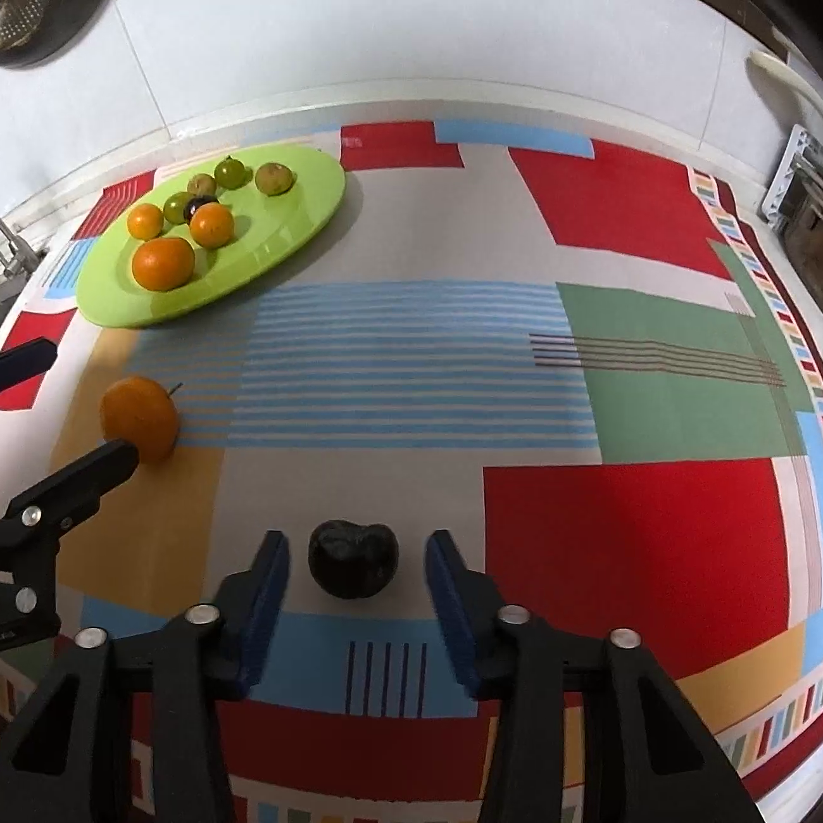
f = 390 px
**If the orange near (138, 413) tows the dark fruit near (352, 561) behind it, which way is the pair heading in the image, right or left?**
Left

**Which horizontal direction in the camera image points from the orange near (138, 413) toward the dark fruit near (352, 561): right or left?**
Right

**If paint floods the photo upward from the bottom, does the dark fruit near (352, 561) stay clear of it longer than the orange near (138, 413)?**
No

